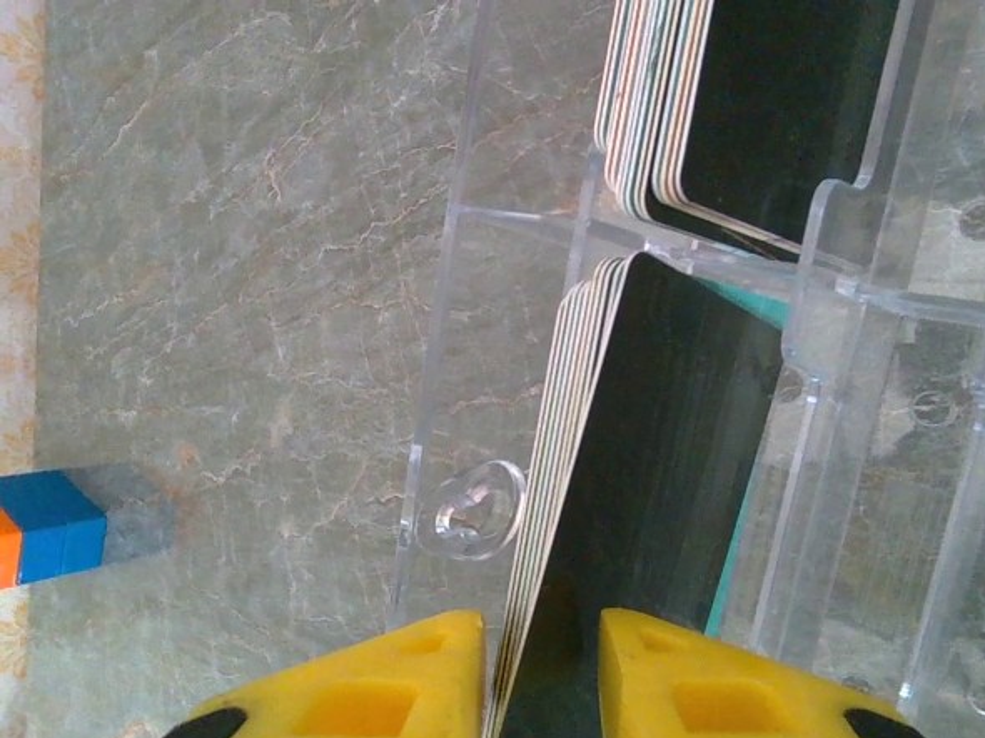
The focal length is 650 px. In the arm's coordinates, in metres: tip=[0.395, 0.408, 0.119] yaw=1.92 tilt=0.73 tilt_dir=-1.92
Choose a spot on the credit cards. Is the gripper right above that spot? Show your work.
Credit cards: at (576, 501)
Spot straight below the gripper: (543, 640)
Gap right in the image ≈ 0.009 m
Gap up in the image ≈ 0.021 m
Image right, in the arm's axes = (cos(yaw), sin(yaw)) = (cos(1.92), sin(1.92)) = (-0.342, 0.940)
Image up, in the arm's axes = (-sin(yaw), cos(yaw)) = (-0.940, -0.342)
Move = gap right × image right + gap up × image up = 0.009 × (-0.342, 0.940) + 0.021 × (-0.940, -0.342) = (-0.023, 0.001) m
Target = tip + move = (0.395, 0.408) + (-0.023, 0.001) = (0.372, 0.409) m
Length of the move = √((-0.023)² + 0.001²) = 0.023 m
Lined up (within 0.02 m)? 0.023 ≥ 0.02, so no
